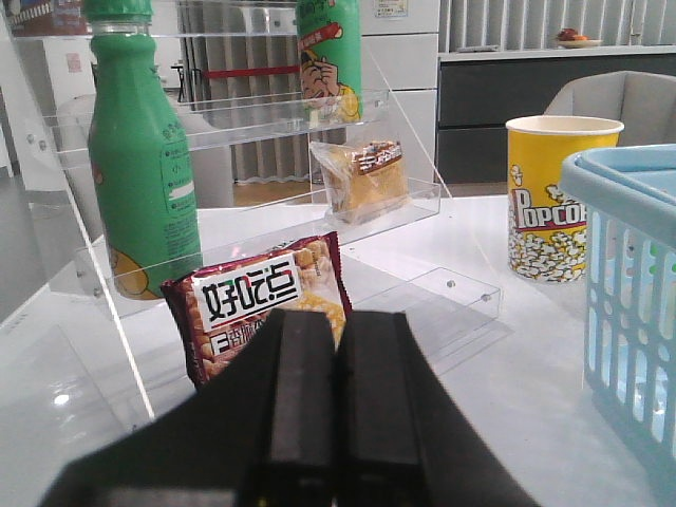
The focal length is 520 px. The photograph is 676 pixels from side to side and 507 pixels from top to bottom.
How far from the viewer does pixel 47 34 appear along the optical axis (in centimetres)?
42.7

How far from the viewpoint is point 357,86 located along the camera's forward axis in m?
0.542

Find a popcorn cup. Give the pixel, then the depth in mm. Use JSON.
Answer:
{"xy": [549, 195], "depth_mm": 560}

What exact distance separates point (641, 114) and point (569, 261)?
4.185ft

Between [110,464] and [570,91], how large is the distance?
181.3 centimetres

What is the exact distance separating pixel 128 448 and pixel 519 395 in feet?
1.326

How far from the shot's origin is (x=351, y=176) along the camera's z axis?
1.559ft

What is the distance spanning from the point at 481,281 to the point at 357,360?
54.9 centimetres

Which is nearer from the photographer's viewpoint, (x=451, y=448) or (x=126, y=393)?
(x=451, y=448)

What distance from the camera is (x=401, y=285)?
24.10 inches

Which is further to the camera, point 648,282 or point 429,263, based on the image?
point 429,263

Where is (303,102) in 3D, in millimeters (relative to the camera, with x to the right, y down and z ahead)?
(-34, -122, 500)

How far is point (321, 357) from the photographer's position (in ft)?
0.321

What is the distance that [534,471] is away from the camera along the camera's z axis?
0.344m

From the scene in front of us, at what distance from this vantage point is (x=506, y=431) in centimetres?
38.0

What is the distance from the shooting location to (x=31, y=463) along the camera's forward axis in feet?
1.202

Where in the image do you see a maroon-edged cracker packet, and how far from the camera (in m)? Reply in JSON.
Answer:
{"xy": [260, 301], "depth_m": 0.369}

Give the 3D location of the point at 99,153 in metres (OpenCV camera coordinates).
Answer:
(-0.158, -0.051, 0.345)

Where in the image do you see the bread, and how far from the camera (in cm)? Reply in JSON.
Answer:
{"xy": [364, 181], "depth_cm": 48.3}

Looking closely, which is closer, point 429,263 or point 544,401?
point 544,401
